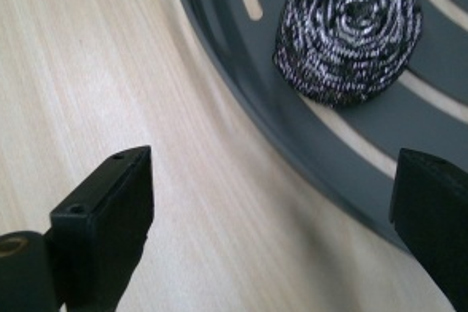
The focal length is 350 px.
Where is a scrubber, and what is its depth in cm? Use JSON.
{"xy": [347, 27], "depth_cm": 13.5}
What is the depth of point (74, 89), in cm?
19.0
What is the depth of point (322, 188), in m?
0.17
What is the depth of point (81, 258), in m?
0.07
